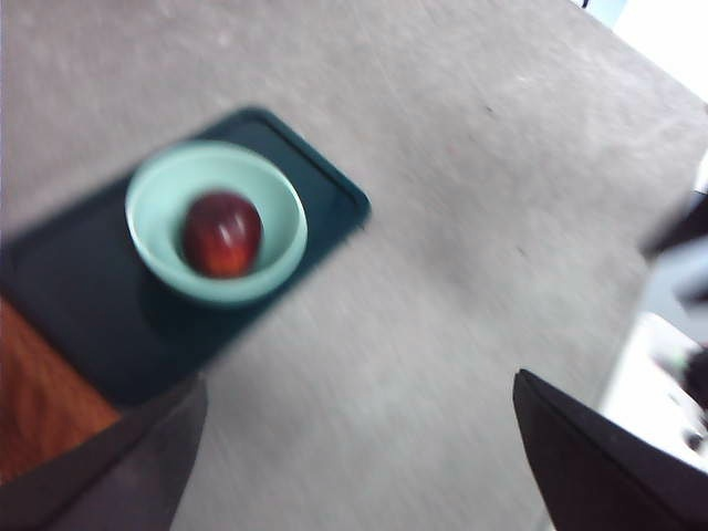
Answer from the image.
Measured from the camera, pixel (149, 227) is 36 centimetres away.
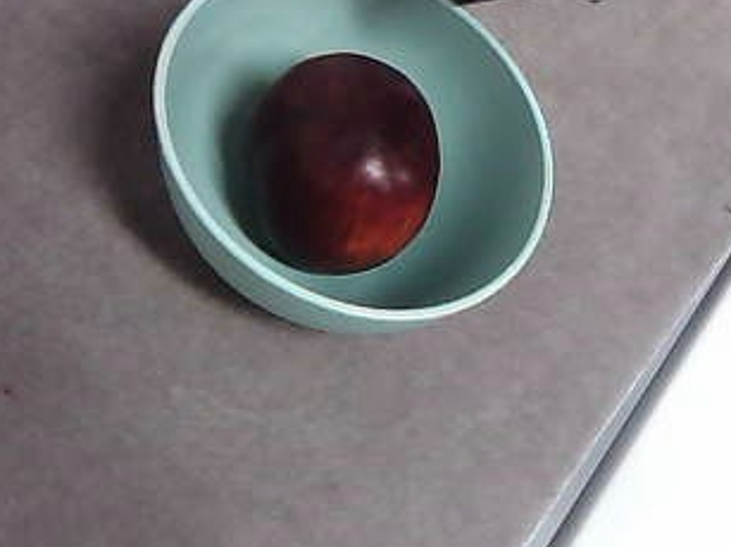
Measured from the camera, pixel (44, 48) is 36 centimetres away.
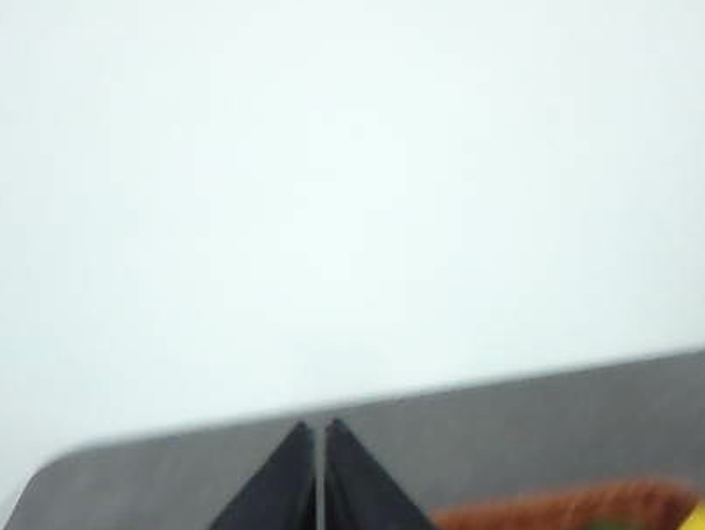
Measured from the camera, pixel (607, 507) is 51 centimetres away.
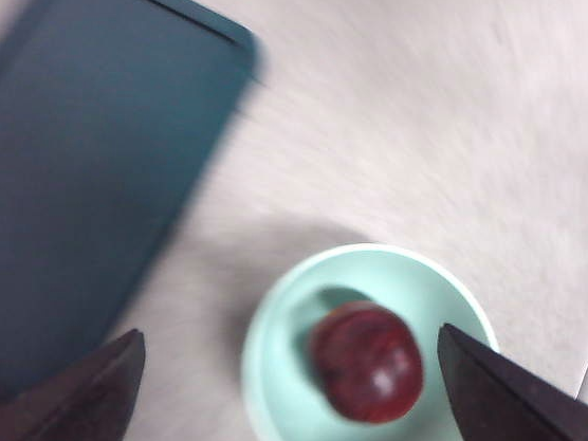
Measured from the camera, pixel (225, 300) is 28 centimetres away.
